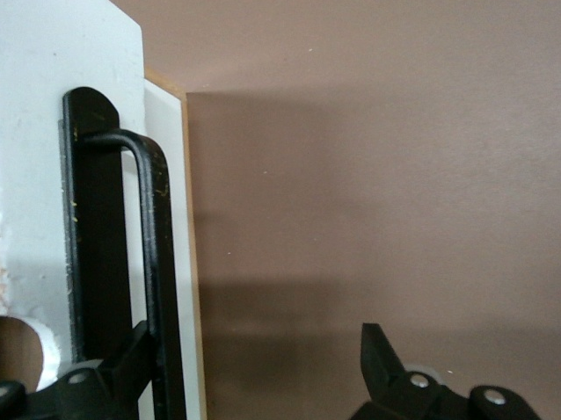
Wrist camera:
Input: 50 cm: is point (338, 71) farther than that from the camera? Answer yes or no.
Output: No
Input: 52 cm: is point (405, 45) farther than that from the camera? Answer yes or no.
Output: No
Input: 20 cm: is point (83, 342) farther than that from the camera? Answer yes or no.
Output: No
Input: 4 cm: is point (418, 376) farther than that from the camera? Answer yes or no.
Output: Yes
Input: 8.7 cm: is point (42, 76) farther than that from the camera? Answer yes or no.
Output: Yes
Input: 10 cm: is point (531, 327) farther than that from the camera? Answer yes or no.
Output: Yes
